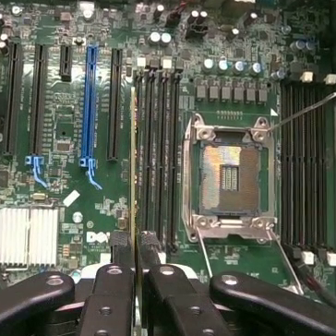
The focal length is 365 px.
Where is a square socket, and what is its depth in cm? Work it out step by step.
Pixel: (230, 178)
Edges: (230, 144), (230, 212)
Size in pixels = 212 - 144 = 68 px
Actual size ~ 5.5 cm
Distance from the camera = focal length * actual size / size in pixels = 365 * 5.5 / 68 = 29.5 cm
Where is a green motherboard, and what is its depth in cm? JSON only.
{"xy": [62, 147], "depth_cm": 28.9}
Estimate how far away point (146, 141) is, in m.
0.293
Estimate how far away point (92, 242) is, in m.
0.284
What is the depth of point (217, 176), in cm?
29.4
